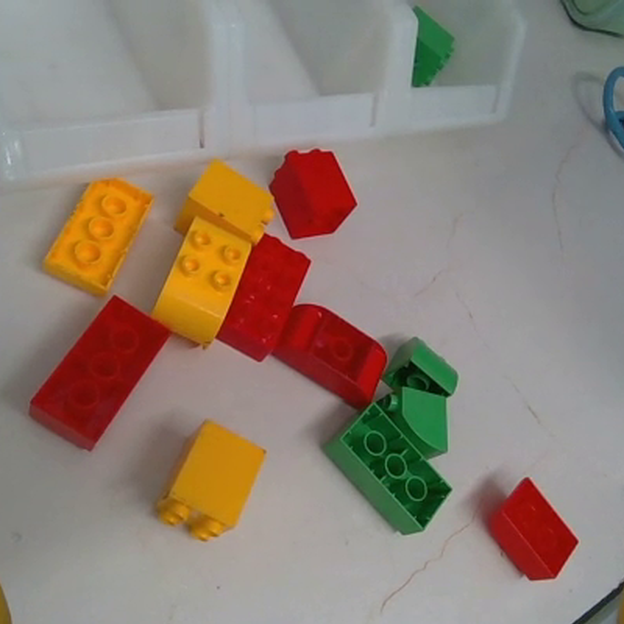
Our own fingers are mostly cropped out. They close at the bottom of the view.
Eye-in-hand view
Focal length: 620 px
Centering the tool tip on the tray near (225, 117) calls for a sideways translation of 4.4 centimeters left.
